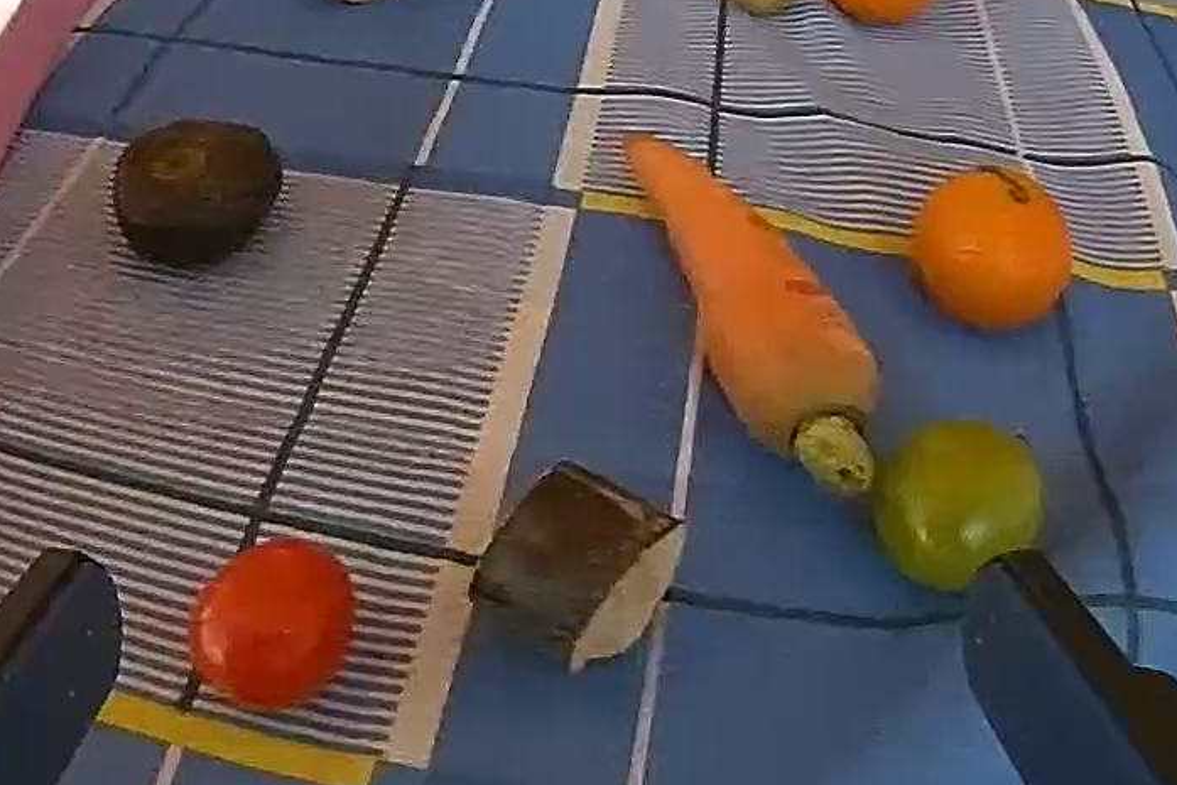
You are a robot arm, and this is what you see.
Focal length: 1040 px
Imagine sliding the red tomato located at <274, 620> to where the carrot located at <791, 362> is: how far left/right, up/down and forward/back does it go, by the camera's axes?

9 centimetres right, 4 centimetres up, 4 centimetres forward

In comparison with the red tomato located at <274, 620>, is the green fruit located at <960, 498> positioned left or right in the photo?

right

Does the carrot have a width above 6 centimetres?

no

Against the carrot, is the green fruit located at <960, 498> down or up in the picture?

down

